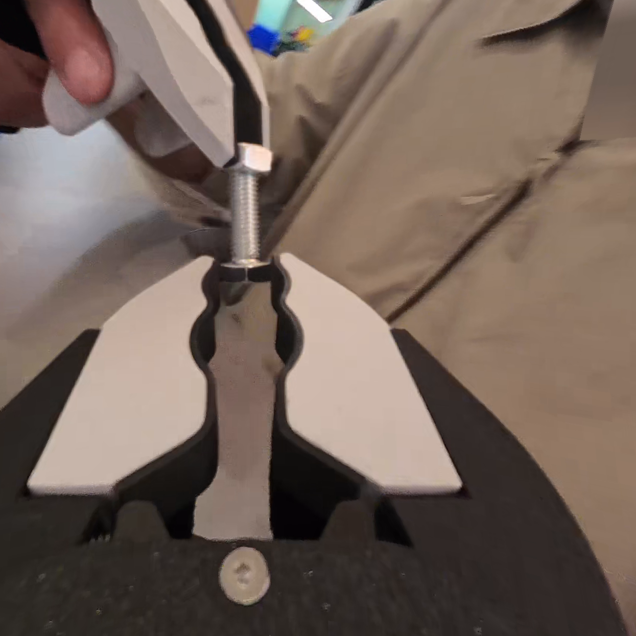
Along the camera's viewing axis, the spot at pixel (626, 376) is 271 millimetres out.
The nut at (245, 271) appears at a camera distance of 126 millimetres.
The depth of the bolt at (244, 218) is 125 millimetres.
The spot at pixel (9, 451) is at a depth of 62 millimetres.
A straight line from the spot at pixel (532, 194) to the nut at (245, 271) would be 263 millimetres long.
The spot at pixel (384, 608) lies at a distance from the bolt at (244, 218) of about 103 millimetres.
Depth comparison of the spot at pixel (107, 355) and the spot at pixel (458, 53): the farther is the spot at pixel (458, 53).
